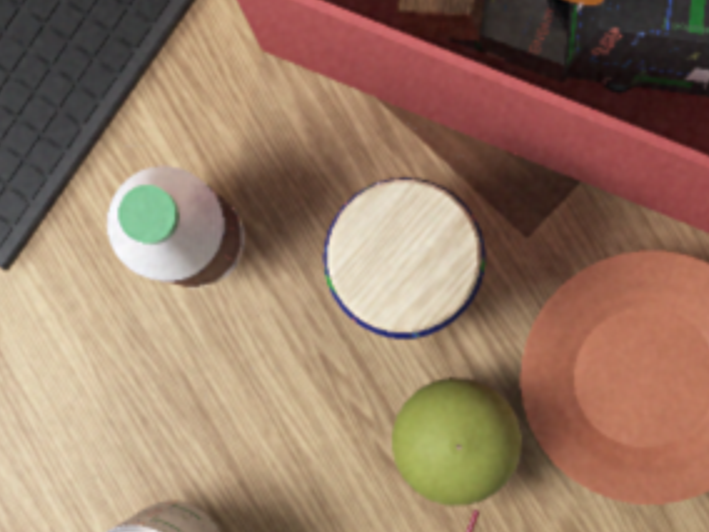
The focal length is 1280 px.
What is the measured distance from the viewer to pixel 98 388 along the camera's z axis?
31.58 inches

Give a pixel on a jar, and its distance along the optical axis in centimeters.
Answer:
(405, 258), 67.2 centimeters

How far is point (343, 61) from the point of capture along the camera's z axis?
2.417 ft

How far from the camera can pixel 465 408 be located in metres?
0.728

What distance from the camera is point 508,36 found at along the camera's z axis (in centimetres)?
75.7

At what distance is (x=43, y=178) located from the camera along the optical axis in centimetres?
79.4

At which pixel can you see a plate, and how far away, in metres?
[650, 378], 0.785 metres
